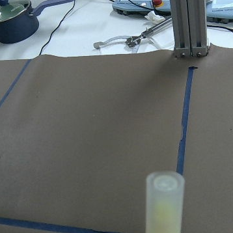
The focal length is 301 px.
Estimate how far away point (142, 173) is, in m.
0.45
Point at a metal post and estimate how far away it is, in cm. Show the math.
Position in the image: (185, 6)
Edge pixels: (170, 8), (205, 5)
Apparent span = √((205 − 170)² + (8 − 5)²) = 35 px
Actual span ≈ 6.2 cm
Distance from the camera = focal length × actual span ÷ apparent span = 301 × 6.2 ÷ 35 = 53.3 cm
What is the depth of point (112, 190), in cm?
44.4
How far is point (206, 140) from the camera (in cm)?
47.0
